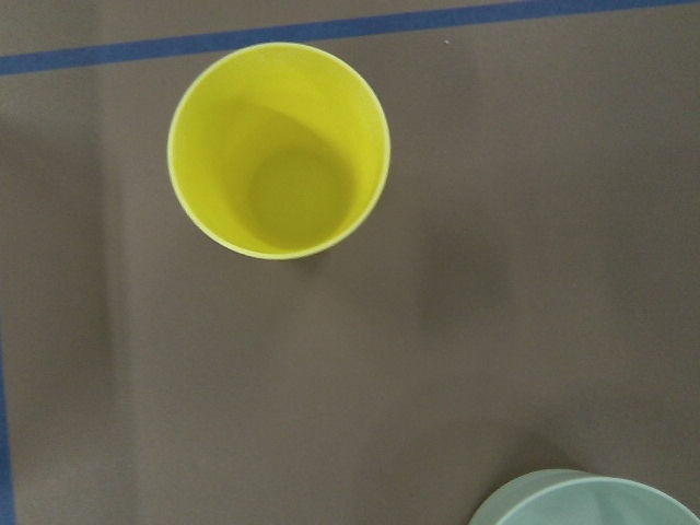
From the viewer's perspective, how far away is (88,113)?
0.238m

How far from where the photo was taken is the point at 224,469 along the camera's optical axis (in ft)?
0.770

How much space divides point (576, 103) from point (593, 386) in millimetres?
138

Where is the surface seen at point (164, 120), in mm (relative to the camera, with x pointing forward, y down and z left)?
(240, -68, 88)

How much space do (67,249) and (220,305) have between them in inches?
2.96

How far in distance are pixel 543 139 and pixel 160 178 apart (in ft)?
0.606

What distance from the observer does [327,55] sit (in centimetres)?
17.8

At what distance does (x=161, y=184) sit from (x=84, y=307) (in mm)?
67

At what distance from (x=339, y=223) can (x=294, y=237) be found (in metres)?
0.023

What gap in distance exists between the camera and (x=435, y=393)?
0.241 meters

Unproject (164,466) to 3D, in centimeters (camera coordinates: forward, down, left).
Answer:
(23.4, 9.2, 8.5)

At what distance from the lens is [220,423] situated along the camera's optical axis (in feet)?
0.773

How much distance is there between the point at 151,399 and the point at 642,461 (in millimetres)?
235

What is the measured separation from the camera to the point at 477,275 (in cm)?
24.4

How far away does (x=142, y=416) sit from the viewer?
0.234 m

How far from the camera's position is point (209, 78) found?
181 millimetres

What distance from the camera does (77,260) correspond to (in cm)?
23.6

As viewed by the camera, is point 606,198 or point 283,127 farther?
point 606,198

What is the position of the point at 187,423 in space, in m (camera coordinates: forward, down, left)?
(0.235, 0.073, 0.075)
